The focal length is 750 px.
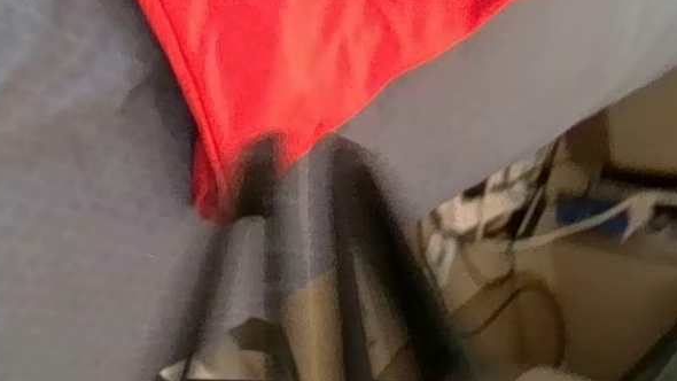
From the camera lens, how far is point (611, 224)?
4.302 feet

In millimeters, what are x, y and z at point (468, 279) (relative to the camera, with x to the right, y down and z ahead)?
(210, 148, 1298)

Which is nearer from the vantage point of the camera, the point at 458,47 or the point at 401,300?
the point at 401,300

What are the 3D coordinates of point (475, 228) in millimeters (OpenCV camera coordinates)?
(218, 63, 1274)

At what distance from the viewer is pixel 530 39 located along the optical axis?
0.410 meters

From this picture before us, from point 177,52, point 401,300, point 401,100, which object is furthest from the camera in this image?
point 401,100

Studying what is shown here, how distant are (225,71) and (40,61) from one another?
0.059 meters

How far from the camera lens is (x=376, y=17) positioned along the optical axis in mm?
296

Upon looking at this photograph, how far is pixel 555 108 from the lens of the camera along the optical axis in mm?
453

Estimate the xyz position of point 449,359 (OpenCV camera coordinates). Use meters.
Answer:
(0.012, 0.020, 0.090)

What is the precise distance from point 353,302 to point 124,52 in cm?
17.4

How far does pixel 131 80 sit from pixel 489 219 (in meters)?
1.090

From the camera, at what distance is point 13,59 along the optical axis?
21.2 cm

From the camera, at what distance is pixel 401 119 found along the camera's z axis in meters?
0.353

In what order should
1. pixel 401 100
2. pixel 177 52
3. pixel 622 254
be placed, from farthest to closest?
1. pixel 622 254
2. pixel 401 100
3. pixel 177 52

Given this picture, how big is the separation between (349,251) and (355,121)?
8.81 inches

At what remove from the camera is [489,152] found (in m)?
0.418

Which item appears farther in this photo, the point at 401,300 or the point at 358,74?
the point at 358,74

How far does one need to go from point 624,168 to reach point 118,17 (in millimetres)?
1247

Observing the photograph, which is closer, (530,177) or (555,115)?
(555,115)

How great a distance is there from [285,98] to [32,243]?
0.318ft

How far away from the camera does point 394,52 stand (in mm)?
305

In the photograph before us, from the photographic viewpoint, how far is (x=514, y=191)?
1322 millimetres
